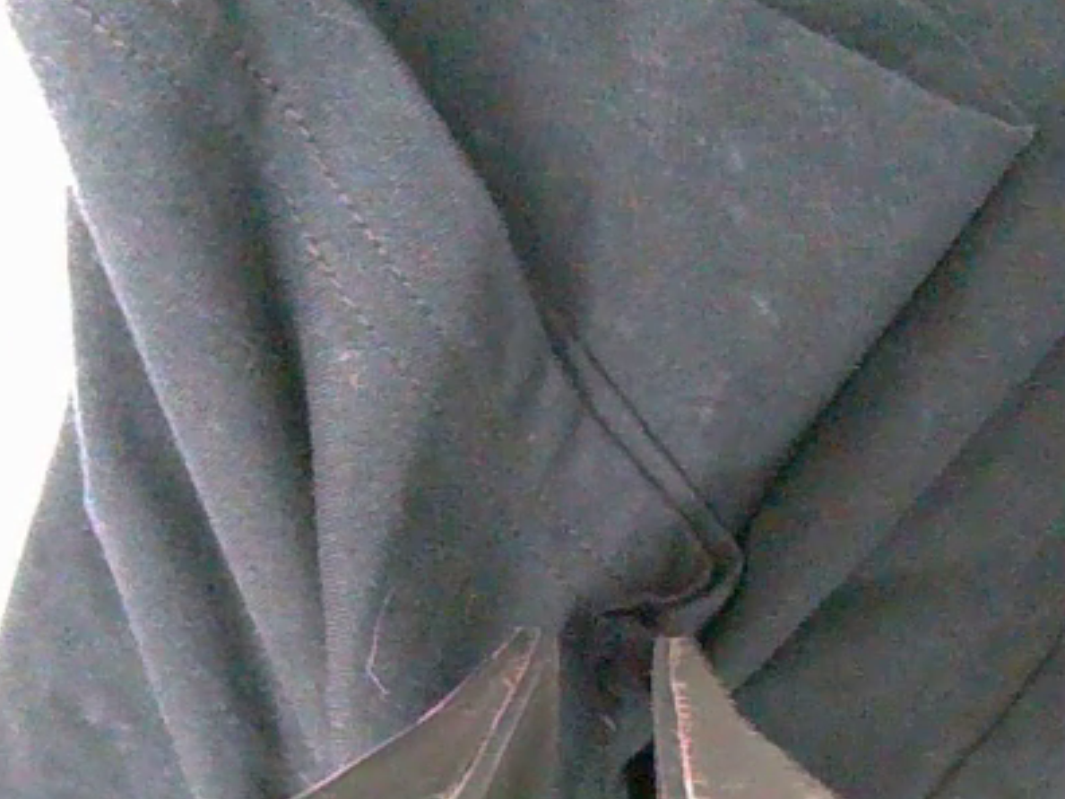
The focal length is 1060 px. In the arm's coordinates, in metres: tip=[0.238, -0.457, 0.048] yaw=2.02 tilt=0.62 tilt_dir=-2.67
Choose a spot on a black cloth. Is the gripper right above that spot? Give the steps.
Black cloth: at (961, 302)
Where the gripper would land: (604, 636)
Gap right in the picture ≈ 0.050 m
Gap up in the picture ≈ 0.048 m
Picture right, in the arm's axes = (cos(yaw), sin(yaw)) = (cos(2.02), sin(2.02)) = (-0.434, 0.901)
Picture up, in the arm's axes = (-sin(yaw), cos(yaw)) = (-0.901, -0.434)
Move = gap right × picture right + gap up × picture up = 0.050 × (-0.434, 0.901) + 0.048 × (-0.901, -0.434) = (-0.065, 0.024) m
New position = tip + move = (0.238, -0.457) + (-0.065, 0.024) = (0.173, -0.433) m
Distance to move = √((-0.065)² + 0.024²) = 0.069 m
Lined up (within 0.02 m)? 0.069 ≥ 0.02, so no
